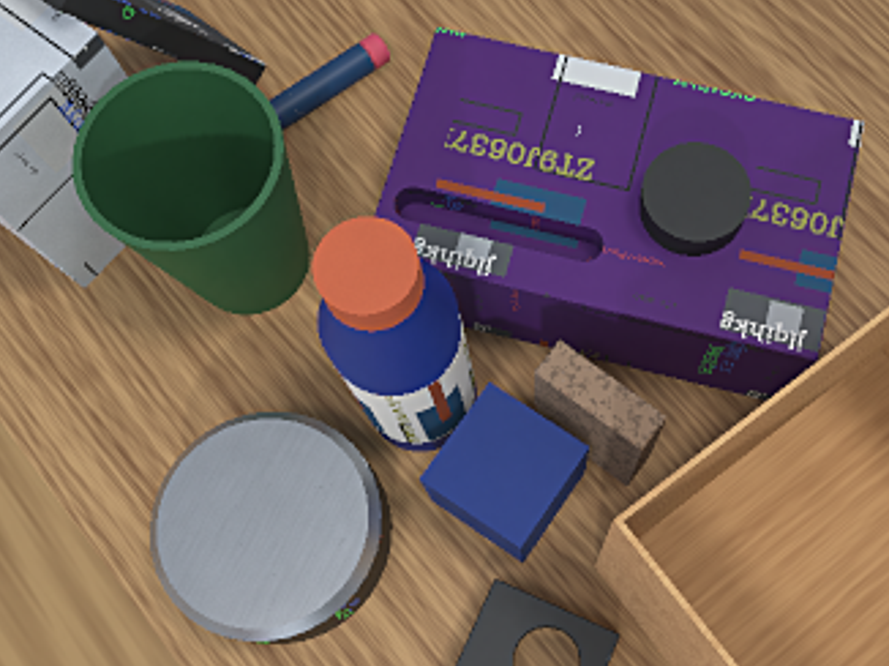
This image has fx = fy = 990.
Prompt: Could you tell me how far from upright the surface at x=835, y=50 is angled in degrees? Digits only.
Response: 90

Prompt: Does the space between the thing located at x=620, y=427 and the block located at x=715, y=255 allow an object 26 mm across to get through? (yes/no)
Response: no

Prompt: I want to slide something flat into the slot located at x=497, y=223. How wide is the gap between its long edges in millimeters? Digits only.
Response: 14

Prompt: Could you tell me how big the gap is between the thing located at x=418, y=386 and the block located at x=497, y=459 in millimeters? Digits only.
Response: 6

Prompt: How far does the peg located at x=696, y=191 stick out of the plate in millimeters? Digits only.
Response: 13

